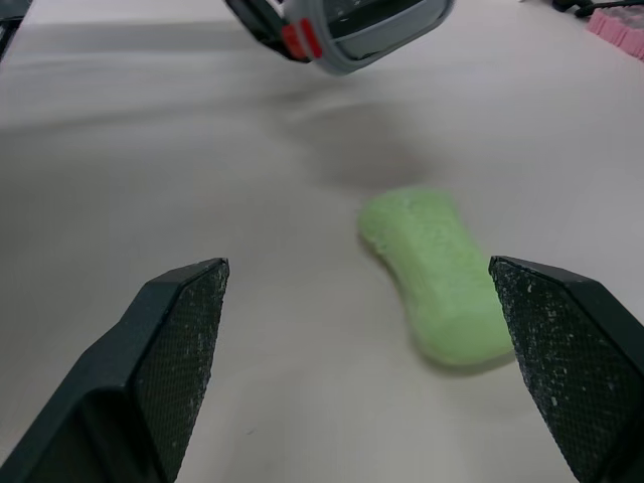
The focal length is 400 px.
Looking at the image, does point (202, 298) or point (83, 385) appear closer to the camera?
point (83, 385)

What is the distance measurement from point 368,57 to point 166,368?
16.2 cm

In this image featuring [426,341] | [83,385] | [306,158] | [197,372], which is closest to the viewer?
[83,385]

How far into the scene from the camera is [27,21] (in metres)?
0.367

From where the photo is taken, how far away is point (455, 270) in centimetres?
16.4

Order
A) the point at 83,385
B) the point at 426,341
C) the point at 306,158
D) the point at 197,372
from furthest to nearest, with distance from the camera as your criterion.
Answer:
the point at 306,158 > the point at 426,341 > the point at 197,372 > the point at 83,385

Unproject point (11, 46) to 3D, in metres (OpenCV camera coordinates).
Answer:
(-0.273, -0.171, 0.338)

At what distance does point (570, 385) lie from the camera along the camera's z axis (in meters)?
0.071

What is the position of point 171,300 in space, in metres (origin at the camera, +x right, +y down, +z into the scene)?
(-0.028, 0.010, 0.070)

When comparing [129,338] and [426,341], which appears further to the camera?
[426,341]

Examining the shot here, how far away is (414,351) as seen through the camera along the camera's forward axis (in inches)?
6.34

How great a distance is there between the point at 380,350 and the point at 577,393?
96 millimetres

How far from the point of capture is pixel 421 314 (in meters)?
0.157

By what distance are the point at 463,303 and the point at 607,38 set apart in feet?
1.247

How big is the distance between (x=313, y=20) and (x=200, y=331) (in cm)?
14.5

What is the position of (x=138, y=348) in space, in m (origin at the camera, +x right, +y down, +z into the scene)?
(-0.029, 0.017, 0.060)

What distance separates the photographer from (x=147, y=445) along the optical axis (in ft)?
0.200

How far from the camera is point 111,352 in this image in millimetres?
60

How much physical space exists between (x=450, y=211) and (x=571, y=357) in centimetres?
12.6

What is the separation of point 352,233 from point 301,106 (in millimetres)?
119

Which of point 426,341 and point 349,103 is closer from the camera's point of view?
point 426,341

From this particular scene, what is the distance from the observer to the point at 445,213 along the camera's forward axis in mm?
187

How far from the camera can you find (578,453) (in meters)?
0.069
